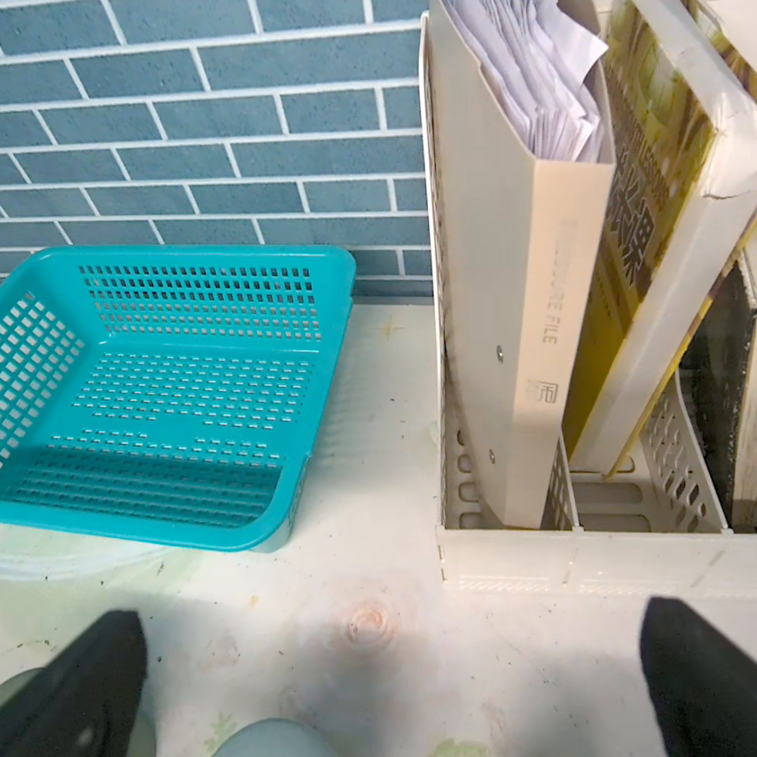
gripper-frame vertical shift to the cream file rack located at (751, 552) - 0.154 meters down.
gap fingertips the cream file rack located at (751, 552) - 0.305 meters.
